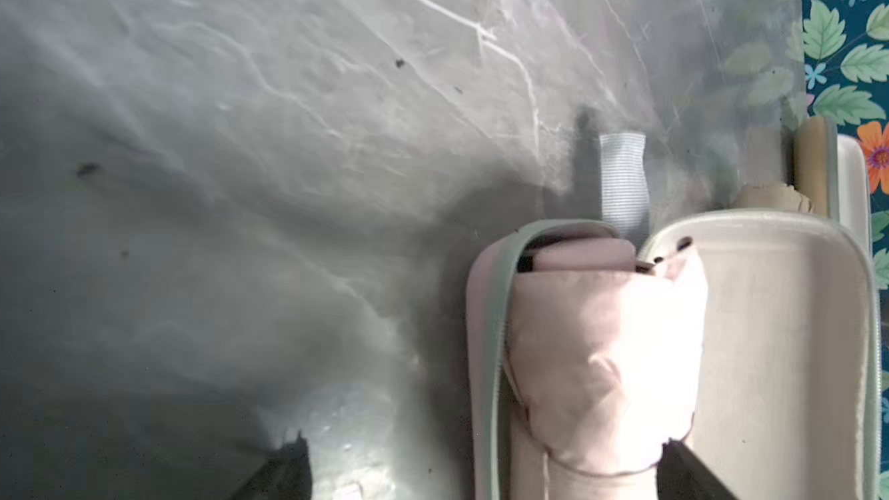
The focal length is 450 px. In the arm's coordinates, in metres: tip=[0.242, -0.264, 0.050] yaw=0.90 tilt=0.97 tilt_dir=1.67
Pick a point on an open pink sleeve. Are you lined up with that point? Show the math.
Open pink sleeve: pixel (487, 361)
Spot straight below the gripper: (390, 424)
Gap right in the image: about 0.013 m
Gap up in the image: about 0.017 m
Image right, in the arm's axes = (cos(yaw), sin(yaw)) = (cos(0.90), sin(0.90)) = (0.622, 0.783)
Image up, in the arm's axes = (-sin(yaw), cos(yaw)) = (-0.783, 0.622)
Move = gap right * image right + gap up * image up = 0.013 * (0.622, 0.783) + 0.017 * (-0.783, 0.622) = (-0.005, 0.021) m
New position = tip + move = (0.242, -0.264) + (-0.005, 0.021) = (0.237, -0.243) m
Length of the move = sqrt((-0.005)^2 + 0.021^2) = 0.022 m
Lined up (within 0.02 m)? 0.022 >= 0.02, so no
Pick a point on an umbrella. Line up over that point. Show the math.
Umbrella: pixel (606, 361)
Spot straight below the gripper: (390, 424)
Gap right in the image: about 0.033 m
Gap up in the image: about 0.017 m
Image right, in the arm's axes = (cos(yaw), sin(yaw)) = (cos(0.90), sin(0.90)) = (0.622, 0.783)
Image up, in the arm's axes = (-sin(yaw), cos(yaw)) = (-0.783, 0.622)
Move = gap right * image right + gap up * image up = 0.033 * (0.622, 0.783) + 0.017 * (-0.783, 0.622) = (0.007, 0.036) m
New position = tip + move = (0.242, -0.264) + (0.007, 0.036) = (0.249, -0.228) m
Length of the move = sqrt(0.007^2 + 0.036^2) = 0.037 m
Already lined up (within 0.02 m)? 0.037 >= 0.02, so no
